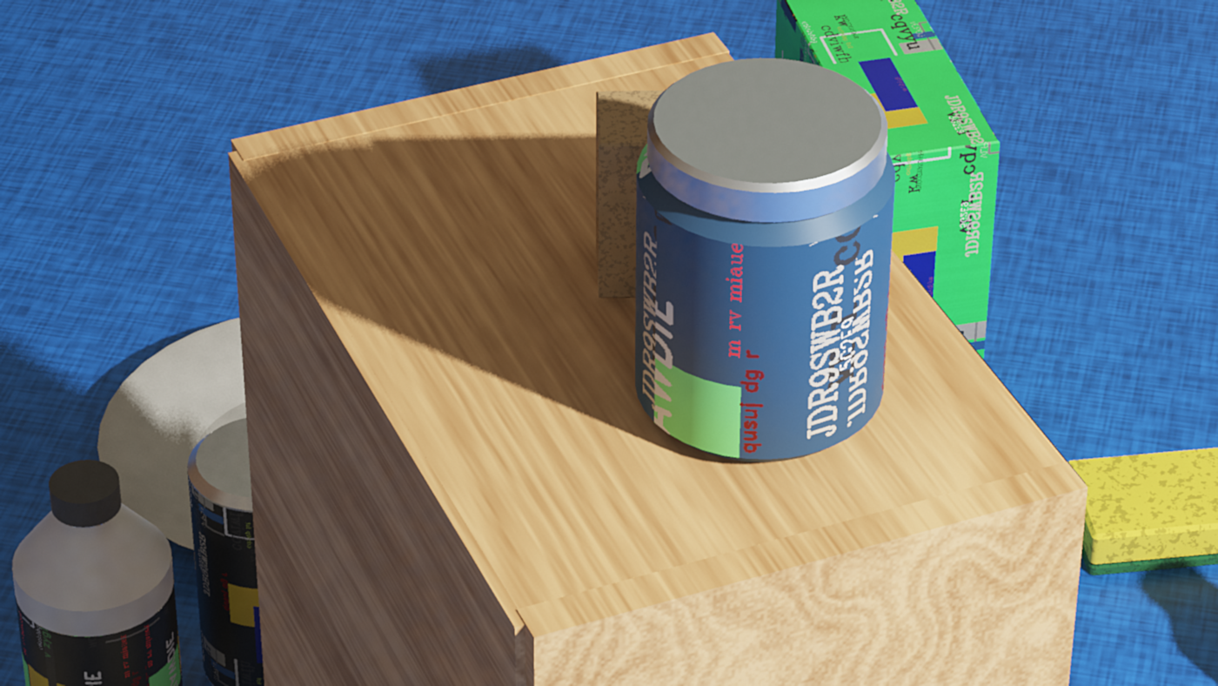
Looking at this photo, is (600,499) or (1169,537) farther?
(1169,537)

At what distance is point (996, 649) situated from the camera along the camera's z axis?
1258 millimetres

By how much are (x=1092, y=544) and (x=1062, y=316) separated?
0.207 metres

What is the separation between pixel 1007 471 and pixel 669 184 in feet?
0.488

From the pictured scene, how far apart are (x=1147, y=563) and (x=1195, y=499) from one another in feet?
0.129

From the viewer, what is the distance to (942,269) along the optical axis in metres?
1.761

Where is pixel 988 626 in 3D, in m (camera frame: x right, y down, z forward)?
(0.123, 0.092, 1.251)

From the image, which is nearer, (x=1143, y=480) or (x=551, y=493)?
(x=551, y=493)

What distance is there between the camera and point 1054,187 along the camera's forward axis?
6.813 ft

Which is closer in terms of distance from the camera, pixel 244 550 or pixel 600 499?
pixel 600 499

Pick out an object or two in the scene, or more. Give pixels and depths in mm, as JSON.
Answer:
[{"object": "jar", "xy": [763, 259], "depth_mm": 1188}]

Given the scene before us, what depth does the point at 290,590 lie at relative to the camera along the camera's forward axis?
1.456 m

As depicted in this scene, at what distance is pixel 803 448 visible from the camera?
1235mm

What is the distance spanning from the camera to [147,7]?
222.3cm

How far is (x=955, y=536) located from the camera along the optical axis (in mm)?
1221

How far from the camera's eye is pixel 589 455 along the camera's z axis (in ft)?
4.086

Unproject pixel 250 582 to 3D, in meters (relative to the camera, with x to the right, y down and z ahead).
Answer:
(-0.158, 0.105, 1.692)

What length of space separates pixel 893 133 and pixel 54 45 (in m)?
0.643
